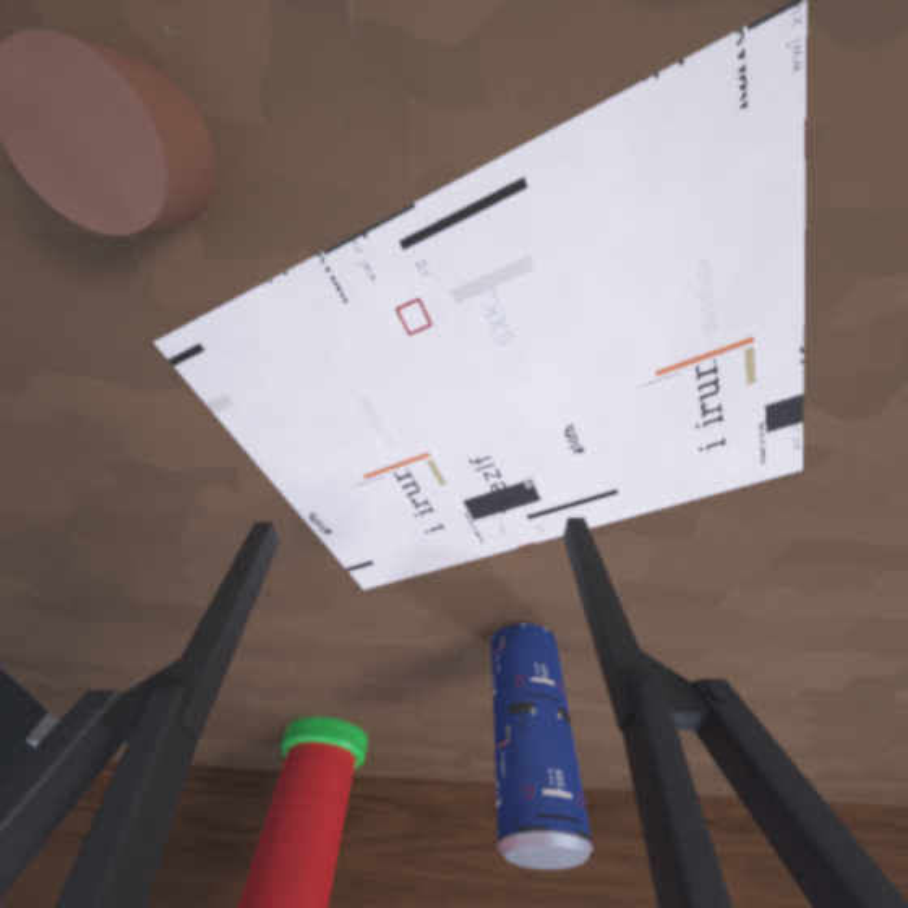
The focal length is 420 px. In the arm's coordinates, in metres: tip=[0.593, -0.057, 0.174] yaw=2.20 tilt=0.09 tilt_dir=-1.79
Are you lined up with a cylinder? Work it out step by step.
Cylinder: at (102, 135)
Where the gripper would land: (441, 392)
Error right in the picture ≈ -0.109 m
Error up in the picture ≈ 0.109 m
Picture right, in the arm's axes = (cos(yaw), sin(yaw)) = (cos(2.20), sin(2.20)) = (-0.589, 0.808)
Picture up, in the arm's axes = (-sin(yaw), cos(yaw)) = (-0.808, -0.589)
Move = error right × picture right + error up × picture up = -0.109 × (-0.589, 0.808) + 0.109 × (-0.808, -0.589) = (-0.024, -0.152) m
Goal = tip + move = (0.593, -0.057) + (-0.024, -0.152) = (0.569, -0.209) m
Distance to move = √((-0.024)² + (-0.152)²) = 0.154 m
Lined up (within 0.02 m)? 0.154 ≥ 0.02, so no
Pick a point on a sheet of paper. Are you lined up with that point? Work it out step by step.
Sheet of paper: at (542, 328)
Where the gripper would land: (441, 392)
Error right in the picture ≈ 0.049 m
Error up in the picture ≈ 0.035 m
Picture right, in the arm's axes = (cos(yaw), sin(yaw)) = (cos(2.20), sin(2.20)) = (-0.589, 0.808)
Picture up, in the arm's axes = (-sin(yaw), cos(yaw)) = (-0.808, -0.589)
Move = error right × picture right + error up × picture up = 0.049 × (-0.589, 0.808) + 0.035 × (-0.808, -0.589) = (-0.057, 0.019) m
Goal = tip + move = (0.593, -0.057) + (-0.057, 0.019) = (0.536, -0.038) m
Distance to move = √((-0.057)² + 0.019²) = 0.060 m
Lined up (within 0.02 m)? 0.060 ≥ 0.02, so no
